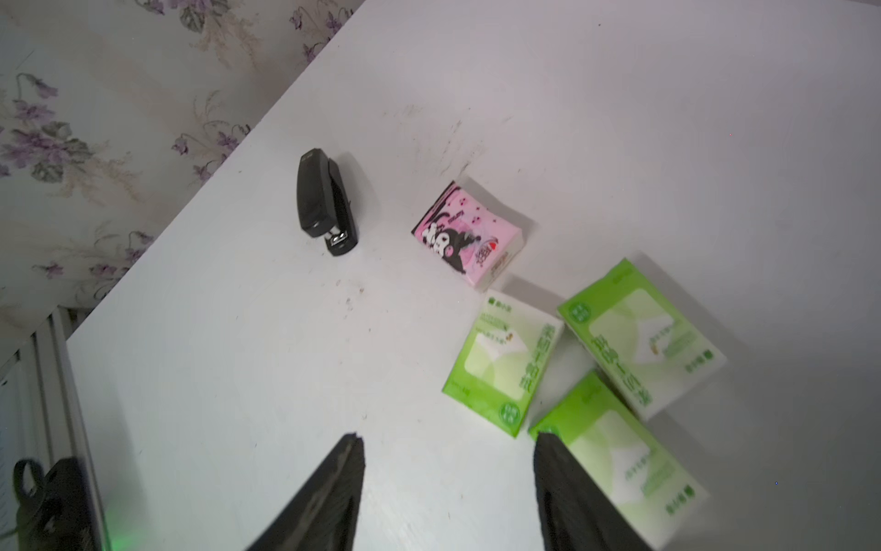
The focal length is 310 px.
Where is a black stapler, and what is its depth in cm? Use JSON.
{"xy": [322, 199], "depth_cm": 26.5}
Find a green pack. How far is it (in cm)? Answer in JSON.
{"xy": [656, 357], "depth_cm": 16.9}
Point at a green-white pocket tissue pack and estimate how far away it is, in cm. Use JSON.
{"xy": [512, 339], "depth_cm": 19.5}
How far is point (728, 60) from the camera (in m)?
0.24
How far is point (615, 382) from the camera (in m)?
0.17
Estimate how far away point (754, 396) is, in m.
0.17
